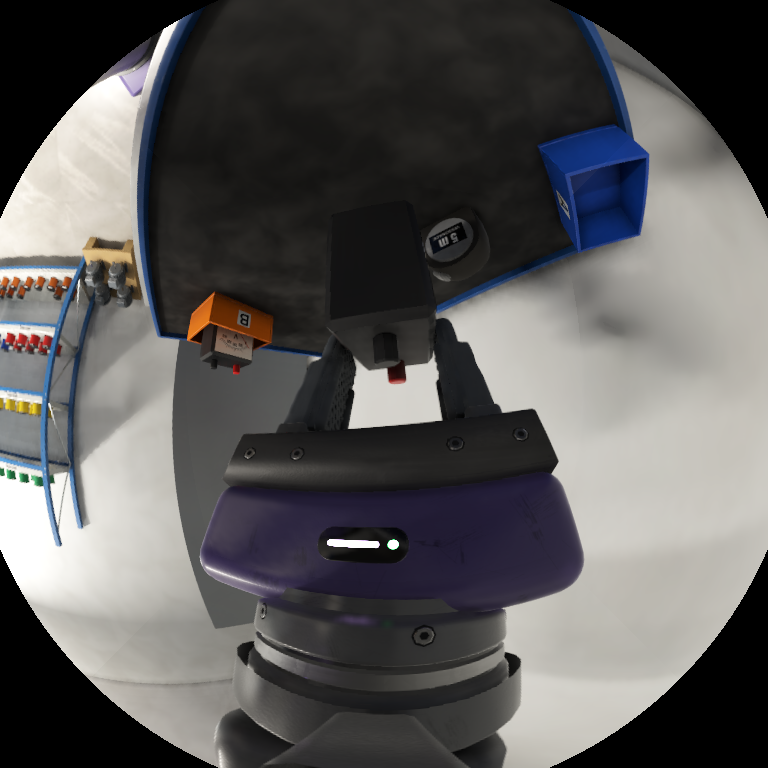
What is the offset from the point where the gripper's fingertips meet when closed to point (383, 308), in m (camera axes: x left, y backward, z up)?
(0.005, 0.049, 0.008)

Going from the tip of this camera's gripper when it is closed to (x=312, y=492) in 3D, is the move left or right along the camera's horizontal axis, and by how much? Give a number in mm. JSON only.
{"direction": "left", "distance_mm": 23}

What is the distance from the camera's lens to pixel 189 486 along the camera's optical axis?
51.6 cm

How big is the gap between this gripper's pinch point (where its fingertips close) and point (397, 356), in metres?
0.039

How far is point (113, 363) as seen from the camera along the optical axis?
1.070m

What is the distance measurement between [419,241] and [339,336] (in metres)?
0.062

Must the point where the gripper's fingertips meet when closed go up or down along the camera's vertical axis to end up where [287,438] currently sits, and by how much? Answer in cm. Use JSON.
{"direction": "down", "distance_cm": 4.0}

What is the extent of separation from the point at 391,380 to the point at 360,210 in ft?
0.340

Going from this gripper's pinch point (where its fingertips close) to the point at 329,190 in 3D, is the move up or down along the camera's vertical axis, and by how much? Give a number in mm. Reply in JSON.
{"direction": "up", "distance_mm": 152}

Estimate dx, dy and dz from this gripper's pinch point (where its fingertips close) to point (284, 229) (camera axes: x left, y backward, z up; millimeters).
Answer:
(109, -64, 139)

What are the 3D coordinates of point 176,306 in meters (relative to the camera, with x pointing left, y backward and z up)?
(0.334, -0.296, 0.125)

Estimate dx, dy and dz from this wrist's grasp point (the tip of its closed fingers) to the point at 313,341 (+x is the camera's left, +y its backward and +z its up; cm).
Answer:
(15.8, -37.7, 6.9)

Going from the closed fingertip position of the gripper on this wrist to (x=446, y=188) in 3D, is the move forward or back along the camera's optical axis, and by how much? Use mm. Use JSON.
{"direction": "forward", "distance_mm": 31}

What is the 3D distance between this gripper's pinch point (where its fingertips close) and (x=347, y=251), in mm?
62

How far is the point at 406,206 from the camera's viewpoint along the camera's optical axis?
11.3 centimetres

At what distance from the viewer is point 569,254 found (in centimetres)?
24.8

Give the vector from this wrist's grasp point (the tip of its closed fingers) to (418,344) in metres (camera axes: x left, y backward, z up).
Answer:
(-0.014, 0.017, -0.002)

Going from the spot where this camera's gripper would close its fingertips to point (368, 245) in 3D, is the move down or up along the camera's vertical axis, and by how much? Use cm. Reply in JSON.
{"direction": "up", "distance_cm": 4.4}

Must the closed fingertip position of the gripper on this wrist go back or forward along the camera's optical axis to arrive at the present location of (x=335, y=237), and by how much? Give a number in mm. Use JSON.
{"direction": "back", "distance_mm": 36}

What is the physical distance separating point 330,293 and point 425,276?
1.72 inches
